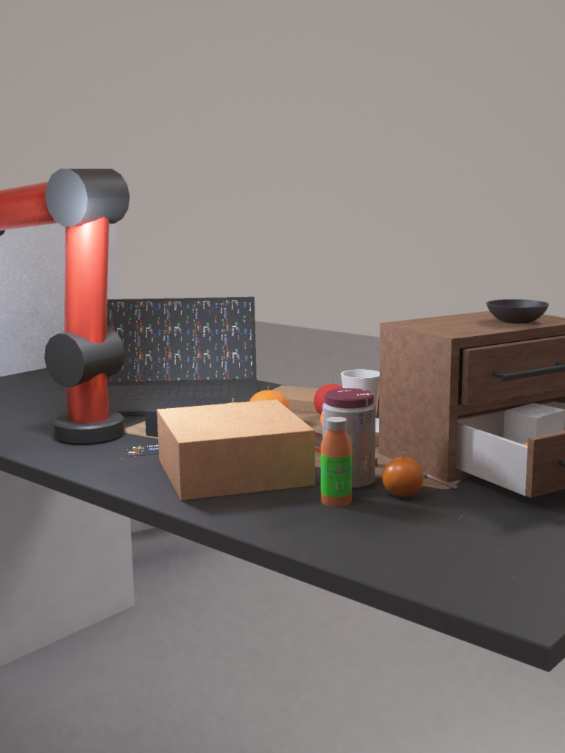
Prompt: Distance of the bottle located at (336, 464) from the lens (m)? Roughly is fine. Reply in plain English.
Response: The depth is 1.3 meters.

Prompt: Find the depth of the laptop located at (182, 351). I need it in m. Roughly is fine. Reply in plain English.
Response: Somewhere near 2.1 meters.

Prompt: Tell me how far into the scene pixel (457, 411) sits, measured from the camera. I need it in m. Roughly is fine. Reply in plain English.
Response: I'd estimate 1.4 meters.

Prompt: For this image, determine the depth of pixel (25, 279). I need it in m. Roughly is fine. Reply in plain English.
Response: 2.3 meters.

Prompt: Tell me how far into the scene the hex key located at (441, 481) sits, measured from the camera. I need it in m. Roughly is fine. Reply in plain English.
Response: About 1.4 meters from the camera.

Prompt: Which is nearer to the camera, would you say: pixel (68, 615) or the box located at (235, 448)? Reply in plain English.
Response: The box located at (235, 448) is the nearer one.

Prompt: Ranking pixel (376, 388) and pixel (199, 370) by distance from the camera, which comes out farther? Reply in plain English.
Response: That's pixel (199, 370).

